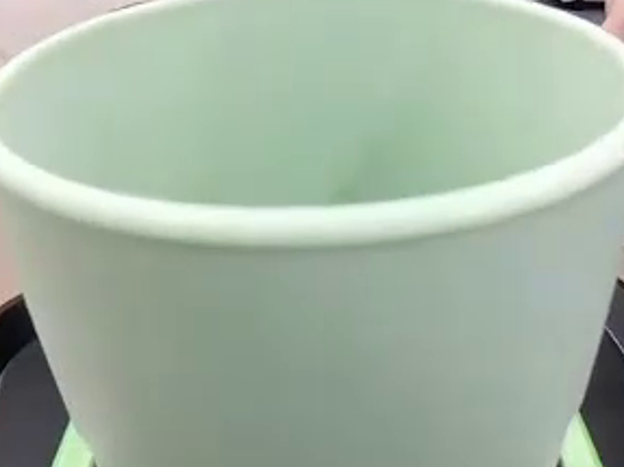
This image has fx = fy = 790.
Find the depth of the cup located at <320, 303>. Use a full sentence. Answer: The camera is separated from the cup located at <320, 303> by 6.2 centimetres.
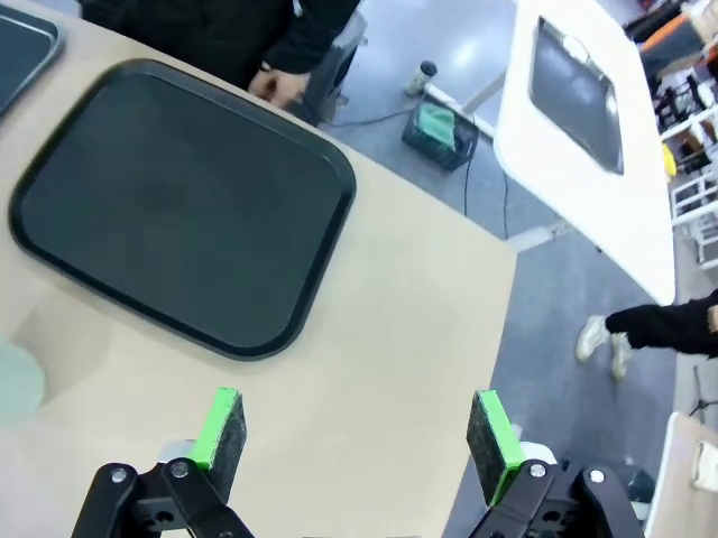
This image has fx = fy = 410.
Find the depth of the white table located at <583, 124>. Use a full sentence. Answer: The camera is separated from the white table located at <583, 124> by 71.9 centimetres.
